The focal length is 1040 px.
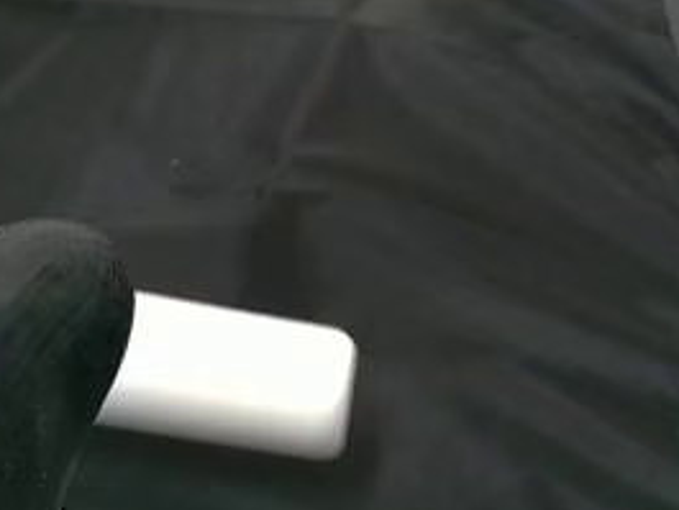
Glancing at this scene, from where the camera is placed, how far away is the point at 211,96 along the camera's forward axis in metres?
0.328

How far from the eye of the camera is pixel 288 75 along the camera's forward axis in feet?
1.139

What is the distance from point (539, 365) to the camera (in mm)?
243

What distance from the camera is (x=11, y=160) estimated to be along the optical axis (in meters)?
0.279

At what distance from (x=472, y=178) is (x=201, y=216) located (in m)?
0.082

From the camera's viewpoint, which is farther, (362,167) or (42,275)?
(362,167)

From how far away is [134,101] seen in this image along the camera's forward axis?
1.050ft

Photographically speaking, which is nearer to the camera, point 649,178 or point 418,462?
point 418,462

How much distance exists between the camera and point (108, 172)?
0.930 ft

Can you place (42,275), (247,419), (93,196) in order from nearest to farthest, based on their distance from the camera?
(42,275)
(247,419)
(93,196)

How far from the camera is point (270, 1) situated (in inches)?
15.98

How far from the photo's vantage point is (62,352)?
82mm

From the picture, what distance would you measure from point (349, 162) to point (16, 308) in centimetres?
22.8

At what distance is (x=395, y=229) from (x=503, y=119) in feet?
0.259

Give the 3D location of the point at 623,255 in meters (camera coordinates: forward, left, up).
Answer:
(0.287, -0.078, 0.001)

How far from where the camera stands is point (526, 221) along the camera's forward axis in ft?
0.956

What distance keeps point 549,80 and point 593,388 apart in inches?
6.34

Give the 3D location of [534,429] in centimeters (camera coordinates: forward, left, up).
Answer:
(22.4, -4.1, -3.6)

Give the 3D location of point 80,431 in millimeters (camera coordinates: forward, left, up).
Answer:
(88, 21, -14)

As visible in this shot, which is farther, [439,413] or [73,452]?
[439,413]

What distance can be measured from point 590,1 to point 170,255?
0.275 m

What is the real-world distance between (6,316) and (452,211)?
0.720 ft

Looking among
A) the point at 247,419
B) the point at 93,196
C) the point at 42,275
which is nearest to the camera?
the point at 42,275
